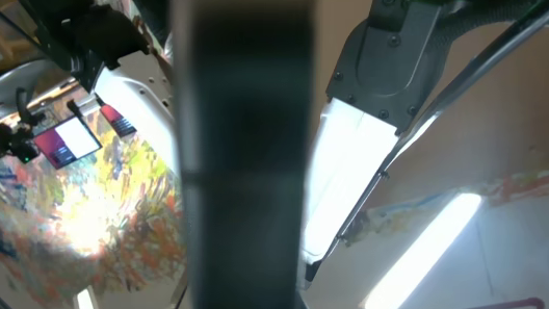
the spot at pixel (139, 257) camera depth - 313.1 cm
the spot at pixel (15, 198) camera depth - 304.3 cm
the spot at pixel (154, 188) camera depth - 283.8 cm
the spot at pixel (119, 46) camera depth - 34.2 cm
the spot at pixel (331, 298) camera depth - 219.9 cm
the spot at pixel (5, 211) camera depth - 309.4 cm
